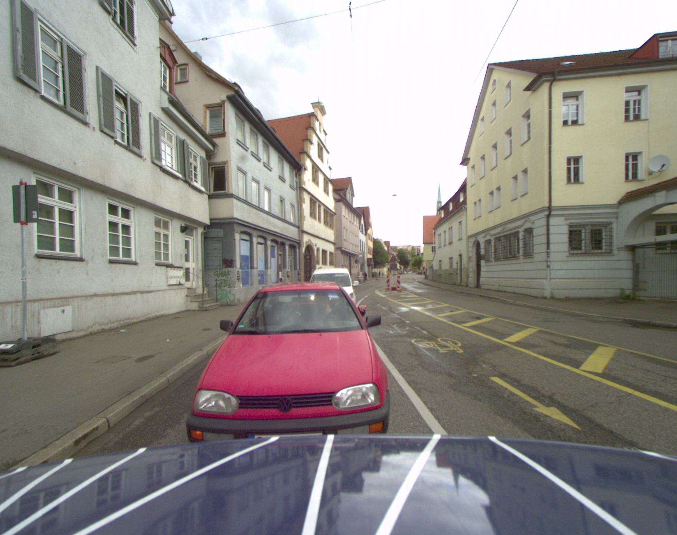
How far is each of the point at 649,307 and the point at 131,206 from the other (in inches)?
739

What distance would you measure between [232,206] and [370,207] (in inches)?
2011

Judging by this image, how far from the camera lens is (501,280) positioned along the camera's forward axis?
20975 mm

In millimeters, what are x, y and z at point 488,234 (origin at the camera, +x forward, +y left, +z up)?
(23155, -10813, 2377)

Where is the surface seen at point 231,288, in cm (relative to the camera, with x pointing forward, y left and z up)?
(1407, 487, -96)

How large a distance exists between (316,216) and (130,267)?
20052 mm

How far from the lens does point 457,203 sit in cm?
3456

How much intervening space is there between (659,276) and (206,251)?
21429mm

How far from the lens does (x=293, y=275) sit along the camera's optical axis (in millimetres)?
23205

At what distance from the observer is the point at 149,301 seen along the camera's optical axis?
372 inches

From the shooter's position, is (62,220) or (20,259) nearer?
(20,259)

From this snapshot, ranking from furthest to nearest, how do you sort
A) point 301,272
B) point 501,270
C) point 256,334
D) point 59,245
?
point 301,272
point 501,270
point 59,245
point 256,334

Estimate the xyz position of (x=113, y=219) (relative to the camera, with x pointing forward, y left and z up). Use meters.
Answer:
(8.43, 6.14, 1.30)

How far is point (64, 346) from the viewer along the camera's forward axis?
21.0ft

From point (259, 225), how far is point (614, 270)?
58.4 feet

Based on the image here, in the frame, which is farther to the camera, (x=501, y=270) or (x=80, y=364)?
(x=501, y=270)

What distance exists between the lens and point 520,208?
18311 millimetres

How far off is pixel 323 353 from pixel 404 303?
537 inches

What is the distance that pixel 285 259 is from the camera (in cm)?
2100

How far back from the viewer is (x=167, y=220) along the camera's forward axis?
10.9 m

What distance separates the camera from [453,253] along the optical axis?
1301 inches

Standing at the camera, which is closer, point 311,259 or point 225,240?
point 225,240

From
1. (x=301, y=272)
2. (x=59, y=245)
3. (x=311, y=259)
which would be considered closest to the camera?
(x=59, y=245)
